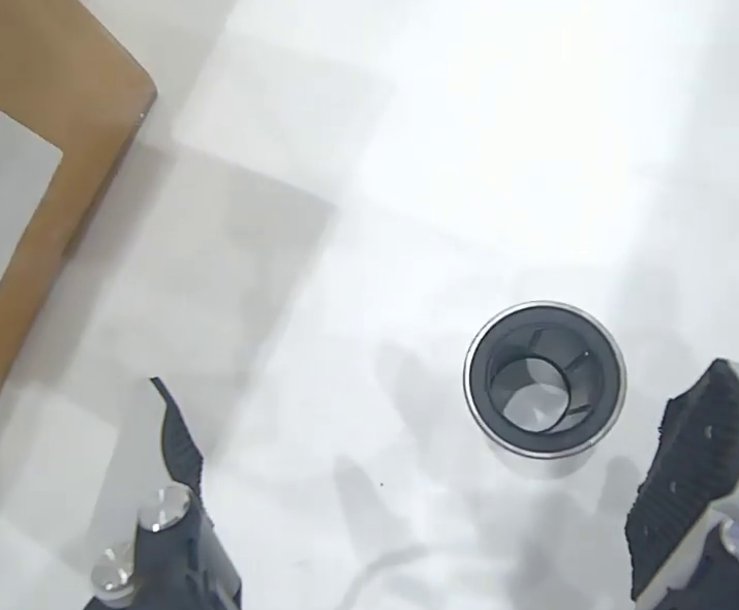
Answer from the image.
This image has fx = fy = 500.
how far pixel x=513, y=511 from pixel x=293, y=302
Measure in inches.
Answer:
about 5.7 in
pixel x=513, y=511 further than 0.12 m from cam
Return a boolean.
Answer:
true
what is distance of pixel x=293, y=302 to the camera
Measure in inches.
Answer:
about 10.1 in
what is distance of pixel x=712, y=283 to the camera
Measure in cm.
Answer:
about 20.2 cm
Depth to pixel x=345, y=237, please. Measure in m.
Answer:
about 0.257 m
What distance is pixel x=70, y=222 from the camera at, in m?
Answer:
about 0.283 m
